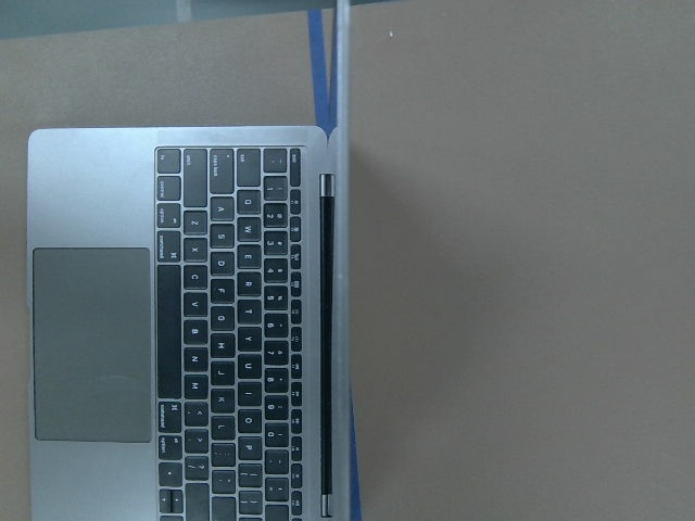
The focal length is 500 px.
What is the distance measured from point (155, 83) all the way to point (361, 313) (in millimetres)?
218

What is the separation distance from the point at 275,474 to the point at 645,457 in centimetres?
25.8

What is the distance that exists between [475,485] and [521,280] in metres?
0.15

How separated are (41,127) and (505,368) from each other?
371 millimetres

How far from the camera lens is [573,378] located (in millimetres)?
350

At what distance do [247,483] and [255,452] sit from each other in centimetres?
2.3

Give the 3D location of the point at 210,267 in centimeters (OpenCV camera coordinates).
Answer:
(-9.5, 0.3, 35.0)

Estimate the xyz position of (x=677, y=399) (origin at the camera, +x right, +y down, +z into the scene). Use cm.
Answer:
(22.8, 9.5, 34.7)

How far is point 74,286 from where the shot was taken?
1.159 ft

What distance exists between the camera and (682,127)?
0.34 m

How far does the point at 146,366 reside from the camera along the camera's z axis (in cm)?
35.2

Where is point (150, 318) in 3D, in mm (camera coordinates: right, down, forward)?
(-137, 39, 351)

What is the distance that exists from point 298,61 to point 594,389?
30.8 centimetres

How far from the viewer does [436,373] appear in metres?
0.35

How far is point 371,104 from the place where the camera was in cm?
35.1

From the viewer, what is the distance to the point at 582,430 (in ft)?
1.15

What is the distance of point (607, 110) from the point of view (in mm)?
345

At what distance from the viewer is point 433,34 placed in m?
0.35
